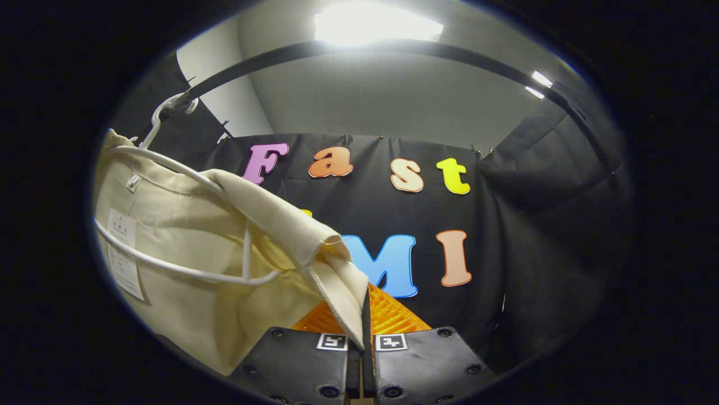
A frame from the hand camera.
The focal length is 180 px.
Looking at this photo, would you say the spot at pixel (x=246, y=159) is nearer to the camera than the spot at pixel (x=464, y=241)? True or false?
false

Looking at this photo, would you say the spot at pixel (x=319, y=121) is nearer to the camera than the spot at pixel (x=491, y=251)? True or false?
false

Looking at this photo, would you say the spot at pixel (x=421, y=91) is nearer to the camera than the spot at pixel (x=436, y=276)? True or false?
false

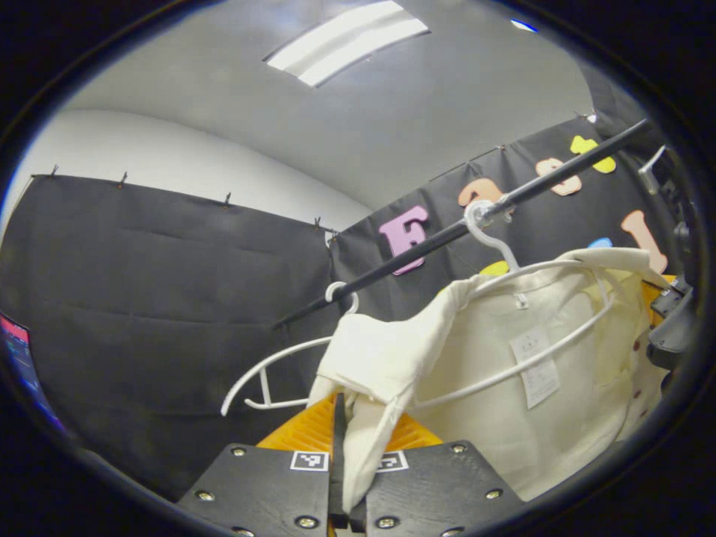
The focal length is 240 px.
Looking at this photo, would you say the spot at pixel (x=324, y=442) is nearer to the camera than the black rail at (x=438, y=241)? True or false?
true

Looking at this photo, would you say the spot at pixel (x=421, y=277) is nearer to the camera than the spot at pixel (x=232, y=440)? True or false?
false

Looking at this photo, would you say the spot at pixel (x=381, y=121) is nearer to the camera than the spot at pixel (x=382, y=286)? True or false?
false

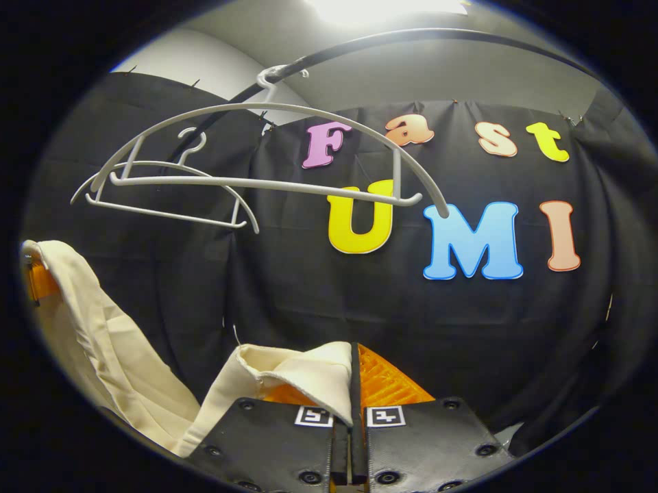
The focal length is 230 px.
Looking at this photo, would you say the spot at pixel (x=479, y=362) is nearer to the camera than the spot at pixel (x=226, y=279)? True or false?
true

Looking at this photo, would you say the spot at pixel (x=365, y=294) is nearer to the camera than the spot at pixel (x=198, y=276)? True or false?
true

Looking at this photo, would you say the spot at pixel (x=253, y=135) is nearer to the camera than the booth cloth at (x=334, y=294)? True or false?
false

